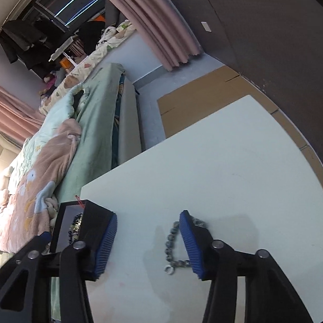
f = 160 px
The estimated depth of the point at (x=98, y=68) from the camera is 139.9 centimetres.
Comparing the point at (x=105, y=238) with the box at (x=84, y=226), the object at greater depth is the box at (x=84, y=226).
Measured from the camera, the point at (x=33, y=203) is 38.4 centimetres away.
